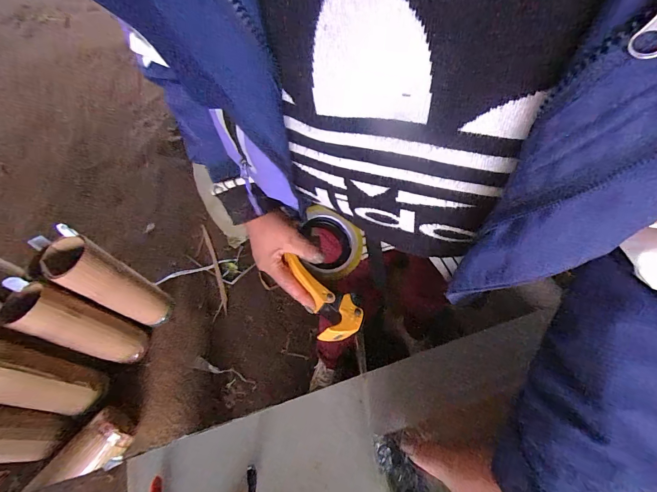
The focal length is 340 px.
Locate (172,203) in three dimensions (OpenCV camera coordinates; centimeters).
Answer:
(-77.4, -21.2, 167.5)

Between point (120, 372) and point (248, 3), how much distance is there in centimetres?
121.5

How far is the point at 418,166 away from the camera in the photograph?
0.204 m

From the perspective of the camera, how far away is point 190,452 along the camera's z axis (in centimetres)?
42.4

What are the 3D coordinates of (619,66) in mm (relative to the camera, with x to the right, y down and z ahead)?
(93, -58, 108)

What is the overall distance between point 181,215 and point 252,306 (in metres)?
0.722

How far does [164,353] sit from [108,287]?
0.293 m

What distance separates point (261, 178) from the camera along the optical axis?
0.296 m

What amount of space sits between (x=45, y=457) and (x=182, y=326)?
490mm

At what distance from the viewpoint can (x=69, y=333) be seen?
0.924m

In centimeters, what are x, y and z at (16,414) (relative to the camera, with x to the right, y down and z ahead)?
(-80.7, 43.7, 87.3)

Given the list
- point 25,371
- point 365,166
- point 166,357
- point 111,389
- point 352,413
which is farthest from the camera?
point 166,357

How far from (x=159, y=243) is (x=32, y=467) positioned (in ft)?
2.850

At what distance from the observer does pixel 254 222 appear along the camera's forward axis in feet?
1.348

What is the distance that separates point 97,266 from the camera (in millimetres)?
944

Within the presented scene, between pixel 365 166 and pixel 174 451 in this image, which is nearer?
pixel 365 166

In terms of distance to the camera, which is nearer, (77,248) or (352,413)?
(352,413)

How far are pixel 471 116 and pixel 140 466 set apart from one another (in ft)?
1.693

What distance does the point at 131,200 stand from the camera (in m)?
1.471

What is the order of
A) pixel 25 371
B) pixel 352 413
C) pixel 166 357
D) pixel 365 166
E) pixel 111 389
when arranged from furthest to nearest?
pixel 166 357, pixel 111 389, pixel 25 371, pixel 352 413, pixel 365 166

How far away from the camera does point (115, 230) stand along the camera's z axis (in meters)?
1.315

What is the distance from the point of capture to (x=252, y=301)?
129.1 cm

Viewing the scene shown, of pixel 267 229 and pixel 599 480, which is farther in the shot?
pixel 267 229
